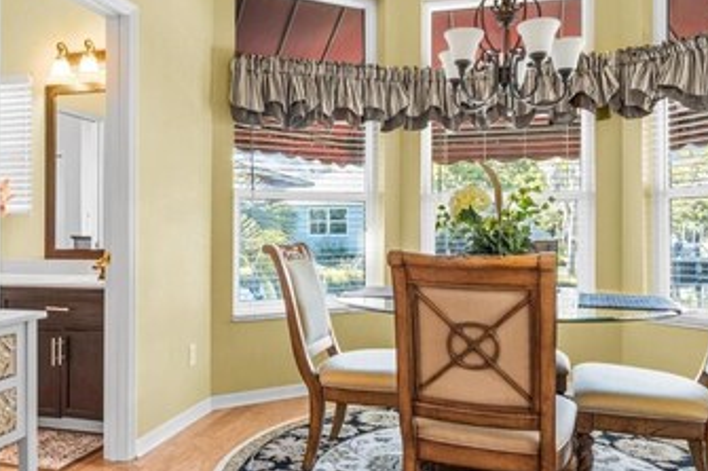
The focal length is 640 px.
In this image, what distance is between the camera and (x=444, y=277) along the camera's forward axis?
78.8 inches

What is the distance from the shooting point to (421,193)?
458 cm

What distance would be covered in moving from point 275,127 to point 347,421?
192 cm

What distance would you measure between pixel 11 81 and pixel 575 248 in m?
3.78

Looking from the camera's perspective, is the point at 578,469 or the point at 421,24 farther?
the point at 421,24

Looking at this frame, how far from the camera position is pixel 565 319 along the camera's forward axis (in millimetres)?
2298

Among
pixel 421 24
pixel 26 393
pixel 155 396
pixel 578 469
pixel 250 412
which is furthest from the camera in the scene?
pixel 421 24

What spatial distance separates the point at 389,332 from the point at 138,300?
1.98 m

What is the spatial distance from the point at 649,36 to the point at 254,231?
279cm

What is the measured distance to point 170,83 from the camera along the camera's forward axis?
3.46 meters

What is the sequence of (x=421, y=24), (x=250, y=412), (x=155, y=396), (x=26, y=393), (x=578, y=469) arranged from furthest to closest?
(x=421, y=24) > (x=250, y=412) > (x=155, y=396) > (x=578, y=469) > (x=26, y=393)

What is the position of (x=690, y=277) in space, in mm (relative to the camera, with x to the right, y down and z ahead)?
(2009, 253, 4086)

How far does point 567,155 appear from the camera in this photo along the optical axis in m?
4.48

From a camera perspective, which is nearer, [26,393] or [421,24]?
[26,393]

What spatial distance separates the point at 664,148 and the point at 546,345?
9.29ft

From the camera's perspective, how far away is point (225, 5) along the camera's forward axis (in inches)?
159

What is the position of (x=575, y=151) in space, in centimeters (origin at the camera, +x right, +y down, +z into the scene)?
(148, -57, 448)

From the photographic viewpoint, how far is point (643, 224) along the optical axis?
4.23m

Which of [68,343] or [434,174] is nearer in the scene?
[68,343]

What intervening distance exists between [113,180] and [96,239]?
1.04 m

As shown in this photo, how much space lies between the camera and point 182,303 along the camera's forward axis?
3621mm

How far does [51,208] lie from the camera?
12.6 ft

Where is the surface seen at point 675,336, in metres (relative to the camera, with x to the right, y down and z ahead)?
(1.93, 0.61, 4.09)
